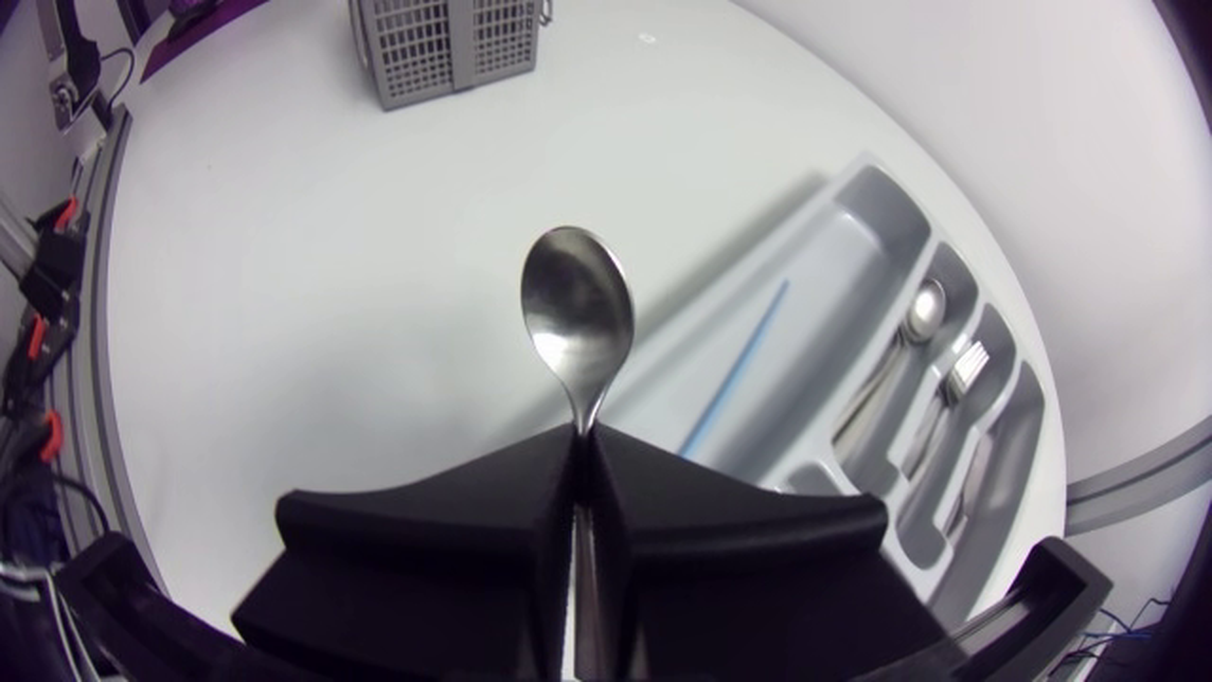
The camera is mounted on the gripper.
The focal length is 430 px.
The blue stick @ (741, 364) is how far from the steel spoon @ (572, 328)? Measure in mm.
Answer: 168 mm
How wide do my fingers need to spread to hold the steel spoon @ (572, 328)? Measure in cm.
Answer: 2.5 cm
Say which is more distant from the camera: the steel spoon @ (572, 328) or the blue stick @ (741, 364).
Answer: The blue stick
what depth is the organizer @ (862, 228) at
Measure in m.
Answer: 0.311 m
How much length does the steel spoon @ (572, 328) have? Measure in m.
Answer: 0.038 m
